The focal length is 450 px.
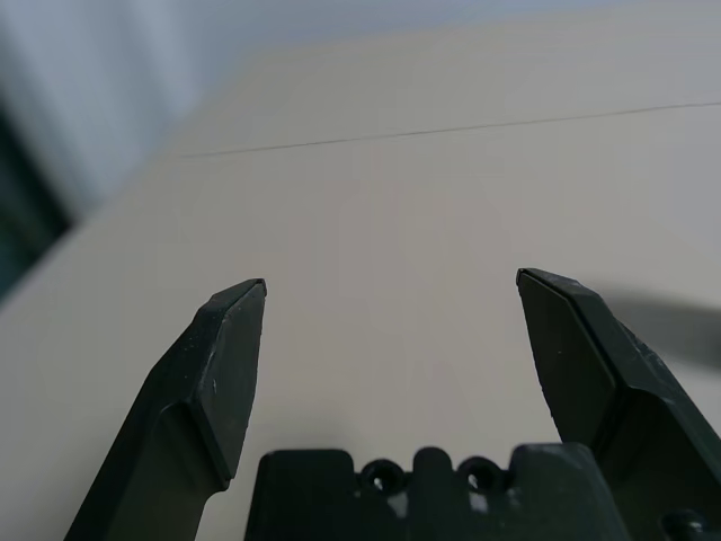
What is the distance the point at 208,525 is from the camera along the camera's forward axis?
18.0cm

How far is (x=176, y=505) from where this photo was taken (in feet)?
0.25

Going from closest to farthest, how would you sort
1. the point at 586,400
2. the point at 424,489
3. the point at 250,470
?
1. the point at 424,489
2. the point at 586,400
3. the point at 250,470

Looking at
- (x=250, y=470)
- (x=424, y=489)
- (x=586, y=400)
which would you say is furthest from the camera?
(x=250, y=470)

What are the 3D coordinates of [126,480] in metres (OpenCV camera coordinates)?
(-0.034, 0.030, 0.065)

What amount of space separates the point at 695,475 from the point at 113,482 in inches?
3.40

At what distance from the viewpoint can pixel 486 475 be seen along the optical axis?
0.07 m

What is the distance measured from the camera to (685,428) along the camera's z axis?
69 millimetres

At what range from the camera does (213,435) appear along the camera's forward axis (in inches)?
3.26

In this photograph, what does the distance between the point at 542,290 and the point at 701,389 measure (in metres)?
0.15

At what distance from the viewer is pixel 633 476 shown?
79 mm

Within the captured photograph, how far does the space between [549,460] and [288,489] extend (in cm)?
3.8

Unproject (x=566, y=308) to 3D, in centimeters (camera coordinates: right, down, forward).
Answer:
(4.5, 0.8, 9.7)

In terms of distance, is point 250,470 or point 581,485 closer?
point 581,485

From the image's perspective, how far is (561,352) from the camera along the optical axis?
0.323ft

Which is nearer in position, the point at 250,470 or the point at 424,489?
the point at 424,489

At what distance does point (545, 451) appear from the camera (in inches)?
2.64

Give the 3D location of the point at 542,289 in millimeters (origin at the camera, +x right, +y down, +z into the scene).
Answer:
(45, 4, 109)

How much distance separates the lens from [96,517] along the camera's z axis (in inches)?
2.40

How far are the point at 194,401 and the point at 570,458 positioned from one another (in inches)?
2.41

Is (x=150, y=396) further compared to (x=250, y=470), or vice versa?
(x=250, y=470)

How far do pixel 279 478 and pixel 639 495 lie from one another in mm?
63
